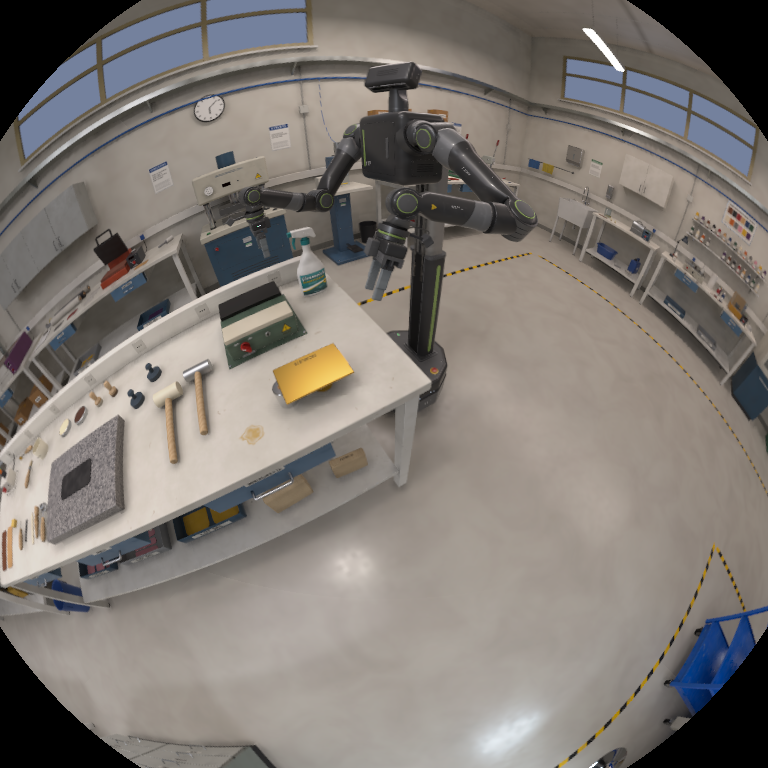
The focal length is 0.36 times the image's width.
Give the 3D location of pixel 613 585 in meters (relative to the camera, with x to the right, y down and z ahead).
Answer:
(1.333, 1.170, 0.869)

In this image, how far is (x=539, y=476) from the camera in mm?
1376

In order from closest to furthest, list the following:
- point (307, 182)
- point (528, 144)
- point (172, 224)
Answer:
point (172, 224)
point (307, 182)
point (528, 144)

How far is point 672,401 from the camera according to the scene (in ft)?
5.301

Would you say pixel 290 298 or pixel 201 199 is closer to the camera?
pixel 290 298

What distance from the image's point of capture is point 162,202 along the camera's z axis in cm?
174.6

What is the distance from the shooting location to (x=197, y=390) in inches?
26.74

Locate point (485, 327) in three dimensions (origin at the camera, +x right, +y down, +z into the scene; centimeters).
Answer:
(86.6, -48.2, 219.5)

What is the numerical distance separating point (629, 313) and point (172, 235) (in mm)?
5604

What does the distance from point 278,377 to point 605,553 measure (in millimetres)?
1897

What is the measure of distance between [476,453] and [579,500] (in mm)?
744

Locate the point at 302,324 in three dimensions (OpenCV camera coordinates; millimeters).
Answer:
(-275, -201, 881)

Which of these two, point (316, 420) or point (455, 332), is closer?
point (316, 420)

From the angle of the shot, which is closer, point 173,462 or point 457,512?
point 173,462

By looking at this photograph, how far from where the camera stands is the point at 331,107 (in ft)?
6.332

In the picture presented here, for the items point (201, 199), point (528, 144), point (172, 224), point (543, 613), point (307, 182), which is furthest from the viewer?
point (528, 144)

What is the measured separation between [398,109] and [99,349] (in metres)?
3.597

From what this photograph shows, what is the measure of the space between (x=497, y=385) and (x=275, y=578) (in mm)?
1819

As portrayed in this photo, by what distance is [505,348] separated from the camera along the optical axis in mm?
2034

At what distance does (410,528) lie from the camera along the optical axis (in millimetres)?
1252

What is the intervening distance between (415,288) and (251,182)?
1.985 metres

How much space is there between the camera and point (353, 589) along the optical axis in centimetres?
105.6

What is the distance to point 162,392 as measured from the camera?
2.148 feet
